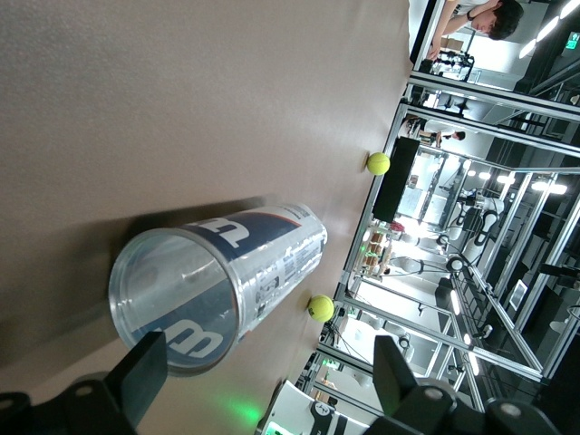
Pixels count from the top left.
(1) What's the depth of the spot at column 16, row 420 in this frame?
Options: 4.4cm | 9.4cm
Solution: 9.4cm
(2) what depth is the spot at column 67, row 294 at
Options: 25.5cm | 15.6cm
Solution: 15.6cm
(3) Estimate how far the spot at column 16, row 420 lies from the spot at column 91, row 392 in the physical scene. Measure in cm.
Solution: 1.7cm.
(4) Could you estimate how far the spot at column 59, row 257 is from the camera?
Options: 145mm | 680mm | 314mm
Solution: 145mm
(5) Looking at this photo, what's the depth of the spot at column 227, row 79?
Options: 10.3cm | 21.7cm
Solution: 21.7cm
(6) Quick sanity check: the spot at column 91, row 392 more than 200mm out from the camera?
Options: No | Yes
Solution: No
